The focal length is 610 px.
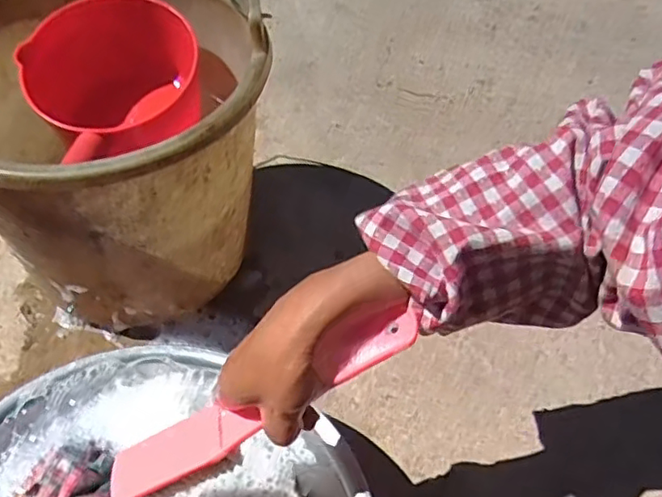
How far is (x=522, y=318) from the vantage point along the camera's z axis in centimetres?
41.8

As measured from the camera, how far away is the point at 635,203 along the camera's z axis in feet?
0.962

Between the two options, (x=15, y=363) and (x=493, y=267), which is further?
(x=15, y=363)

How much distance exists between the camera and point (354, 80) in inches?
40.69

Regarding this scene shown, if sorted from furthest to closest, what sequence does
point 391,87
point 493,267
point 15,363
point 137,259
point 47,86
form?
point 391,87 > point 47,86 > point 15,363 > point 137,259 > point 493,267

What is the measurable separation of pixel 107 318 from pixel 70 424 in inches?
6.08

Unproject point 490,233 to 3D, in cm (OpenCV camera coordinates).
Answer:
(8.4, -0.7, 33.0)

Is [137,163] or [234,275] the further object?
[234,275]

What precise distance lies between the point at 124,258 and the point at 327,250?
0.920ft

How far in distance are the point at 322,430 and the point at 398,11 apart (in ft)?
2.929

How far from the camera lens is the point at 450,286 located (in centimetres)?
33.4

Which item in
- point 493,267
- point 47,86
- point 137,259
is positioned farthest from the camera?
point 47,86

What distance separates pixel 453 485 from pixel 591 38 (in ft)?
2.785

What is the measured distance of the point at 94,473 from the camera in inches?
19.96

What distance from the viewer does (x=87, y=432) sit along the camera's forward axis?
1.742 feet

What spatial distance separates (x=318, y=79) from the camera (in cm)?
102.5

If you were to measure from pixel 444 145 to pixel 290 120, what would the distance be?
0.784 ft

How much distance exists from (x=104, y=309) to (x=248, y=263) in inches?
7.26

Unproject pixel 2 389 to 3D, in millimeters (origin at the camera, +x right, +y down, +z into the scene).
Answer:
(-352, 150, 629)

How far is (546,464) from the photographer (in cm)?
61.7

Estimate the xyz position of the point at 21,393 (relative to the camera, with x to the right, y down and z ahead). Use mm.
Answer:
(-275, 129, 522)

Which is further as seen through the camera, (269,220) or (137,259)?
(269,220)

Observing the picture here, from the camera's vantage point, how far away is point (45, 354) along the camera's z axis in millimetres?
664
